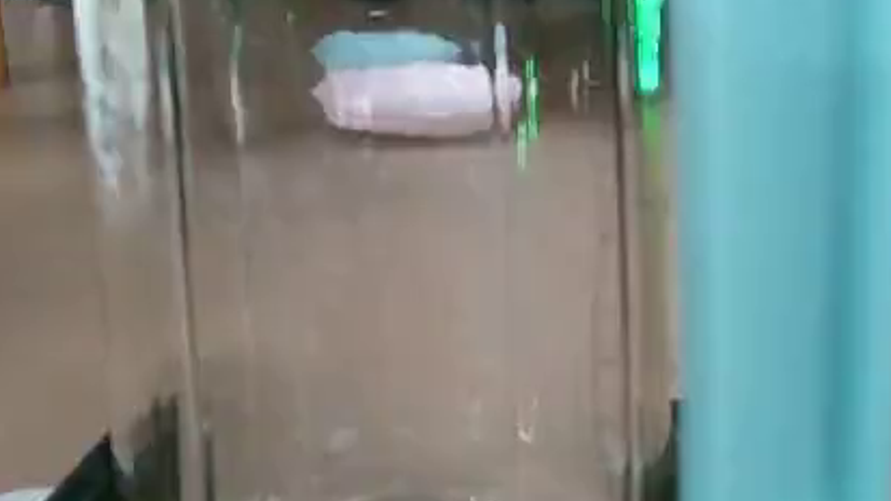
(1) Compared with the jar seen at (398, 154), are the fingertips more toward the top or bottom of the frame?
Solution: Bottom
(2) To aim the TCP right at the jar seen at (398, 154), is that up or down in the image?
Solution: Up
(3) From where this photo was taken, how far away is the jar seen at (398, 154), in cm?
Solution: About 10.3 cm
